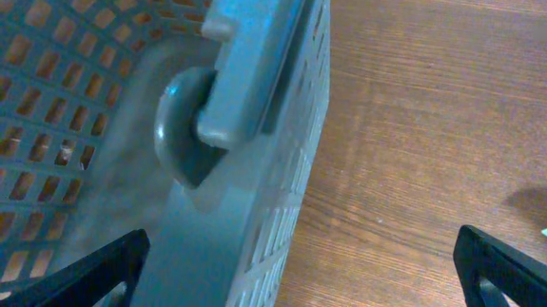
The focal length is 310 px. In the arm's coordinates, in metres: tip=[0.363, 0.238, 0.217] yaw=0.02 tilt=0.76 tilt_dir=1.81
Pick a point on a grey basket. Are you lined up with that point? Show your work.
Grey basket: at (110, 26)
Spot straight below the gripper: (351, 231)
Gap right in the picture ≈ -0.233 m
Gap up in the picture ≈ 0.202 m
Picture right, in the arm's axes = (cos(yaw), sin(yaw)) = (cos(0.02), sin(0.02)) = (1.000, 0.020)
Picture up, in the arm's axes = (-sin(yaw), cos(yaw)) = (-0.020, 1.000)
Move = gap right * picture right + gap up * picture up = -0.233 * (1.000, 0.020) + 0.202 * (-0.020, 1.000) = (-0.237, 0.197) m
New position = tip + move = (0.363, 0.238) + (-0.237, 0.197) = (0.126, 0.435) m
Distance to move = sqrt((-0.237)^2 + 0.197^2) = 0.308 m
Lined up (within 0.02 m)? 0.308 >= 0.02, so no
